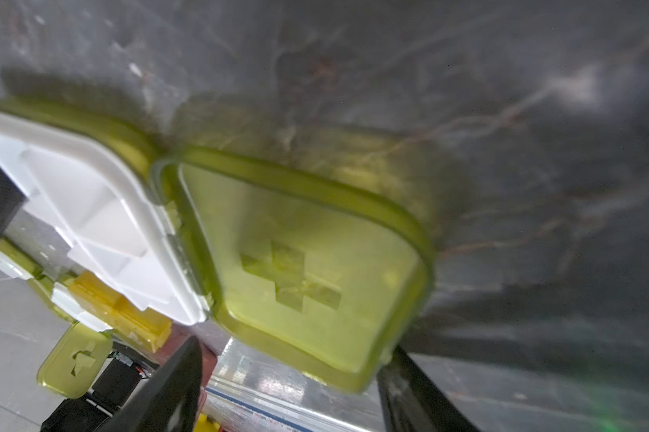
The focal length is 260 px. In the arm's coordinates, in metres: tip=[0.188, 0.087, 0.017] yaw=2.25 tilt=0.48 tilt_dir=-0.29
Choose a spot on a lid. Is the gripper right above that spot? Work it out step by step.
Lid: pixel (77, 160)
Going straight down, the gripper lands at: (309, 310)
Offset right in the picture ≈ -0.065 m
Offset up in the picture ≈ 0.061 m
Picture right, in the arm's axes = (cos(yaw), sin(yaw)) = (cos(2.25), sin(2.25)) = (-0.628, 0.778)
Picture up, in the arm's axes = (-sin(yaw), cos(yaw)) = (-0.778, -0.628)
Move = offset right · picture right + offset up · picture up = -0.065 · (-0.628, 0.778) + 0.061 · (-0.778, -0.628) = (-0.007, -0.089) m
Target = tip + move = (0.188, 0.087) + (-0.007, -0.089) = (0.181, -0.002) m
Length of the move = √((-0.007)² + (-0.089)²) = 0.089 m
Lined up (within 0.02 m)? 0.089 ≥ 0.02, so no
